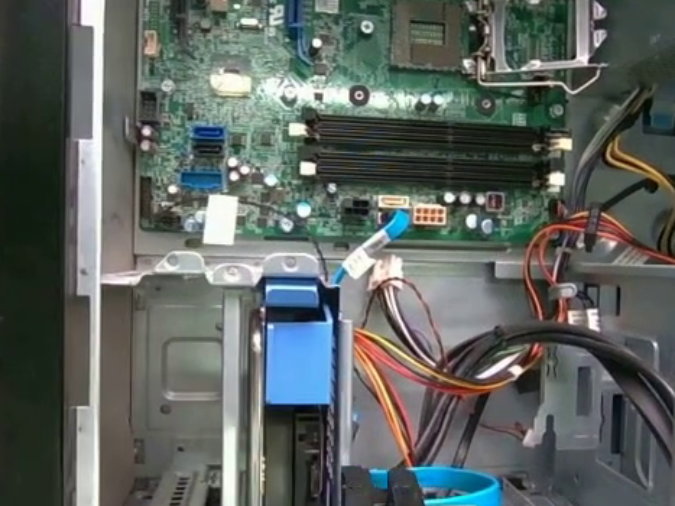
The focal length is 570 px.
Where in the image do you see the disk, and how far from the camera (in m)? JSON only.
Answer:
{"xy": [299, 359], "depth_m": 0.182}

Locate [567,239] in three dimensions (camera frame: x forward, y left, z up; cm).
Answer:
(32.9, -13.3, 0.8)

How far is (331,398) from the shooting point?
0.619ft

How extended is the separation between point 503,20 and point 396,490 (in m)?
0.284

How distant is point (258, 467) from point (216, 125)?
196mm

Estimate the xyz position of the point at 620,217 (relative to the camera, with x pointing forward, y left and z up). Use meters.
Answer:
(0.358, -0.179, 0.022)

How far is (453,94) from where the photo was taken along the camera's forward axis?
1.099 ft

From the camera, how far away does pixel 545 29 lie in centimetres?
34.1

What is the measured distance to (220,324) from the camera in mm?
329

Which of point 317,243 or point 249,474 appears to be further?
point 317,243

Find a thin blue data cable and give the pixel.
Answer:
[435, 489]

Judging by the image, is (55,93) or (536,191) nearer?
(55,93)

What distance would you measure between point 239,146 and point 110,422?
157 millimetres

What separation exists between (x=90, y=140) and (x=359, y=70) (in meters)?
0.197

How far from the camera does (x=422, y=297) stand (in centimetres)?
34.2

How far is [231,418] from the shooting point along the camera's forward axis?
0.595ft

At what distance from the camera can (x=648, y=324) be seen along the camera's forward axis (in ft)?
0.868

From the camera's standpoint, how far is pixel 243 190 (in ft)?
1.043

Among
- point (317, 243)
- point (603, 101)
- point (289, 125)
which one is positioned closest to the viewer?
point (289, 125)
